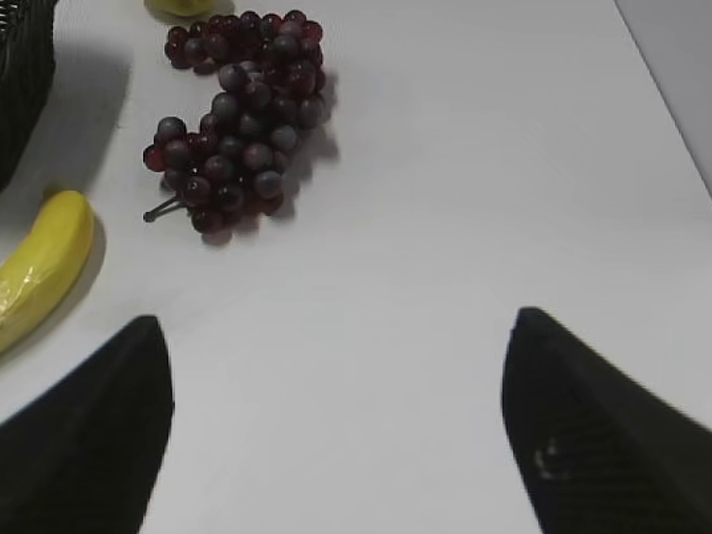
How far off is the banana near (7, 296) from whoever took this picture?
About 33.8 centimetres.
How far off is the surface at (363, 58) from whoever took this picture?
About 48.2 centimetres.
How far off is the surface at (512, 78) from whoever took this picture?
About 47.3 centimetres.
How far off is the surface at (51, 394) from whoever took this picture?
About 9.2 centimetres.
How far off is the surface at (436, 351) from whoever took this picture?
About 35.6 centimetres.
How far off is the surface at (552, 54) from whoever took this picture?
About 48.7 centimetres.
